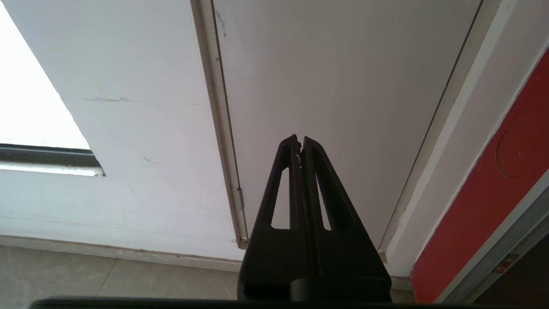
### So how far away from us is pixel (339, 91) in this picture?
Roughly 647 millimetres from the viewpoint.

### So how far away from us is pixel (385, 239) in this picture?
Roughly 980 millimetres from the viewpoint.

### So how far away from us is pixel (409, 32) in this picture?
Roughly 548 millimetres from the viewpoint.

### So how far away from us is pixel (162, 55) in this picture?
Roughly 608 millimetres from the viewpoint.

### So how far away from us is pixel (532, 22) in this picture?
Roughly 484 millimetres from the viewpoint.

### So how far away from us is pixel (366, 182) in this picture?
Roughly 820 millimetres from the viewpoint.

### how far away is pixel (196, 108) from the camera in this shot
Roughly 688 millimetres from the viewpoint.

